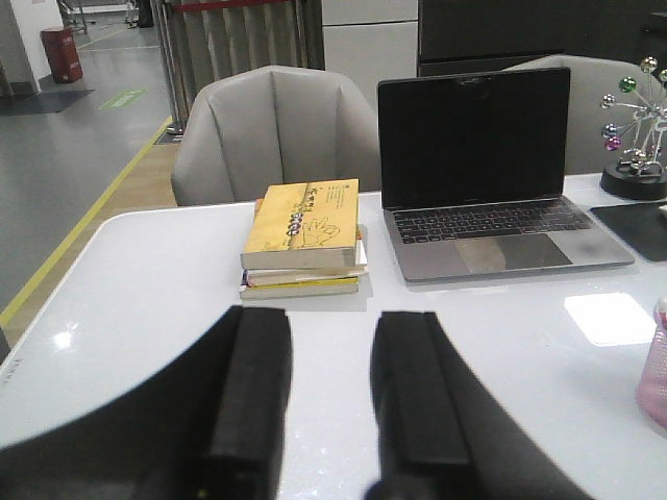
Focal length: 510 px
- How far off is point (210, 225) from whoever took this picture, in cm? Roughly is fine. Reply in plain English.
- The camera sees point (210, 225) at a depth of 85 cm.
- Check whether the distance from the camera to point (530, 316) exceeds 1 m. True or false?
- false
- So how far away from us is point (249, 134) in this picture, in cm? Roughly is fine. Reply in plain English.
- Point (249, 134) appears at a camera distance of 114 cm.
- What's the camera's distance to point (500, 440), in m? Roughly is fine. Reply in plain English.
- In this image, the depth of point (500, 440) is roughly 0.08 m.
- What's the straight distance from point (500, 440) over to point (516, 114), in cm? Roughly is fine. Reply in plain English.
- Going straight from point (500, 440) to point (516, 114) covers 80 cm.
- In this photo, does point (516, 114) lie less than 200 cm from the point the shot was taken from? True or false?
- true
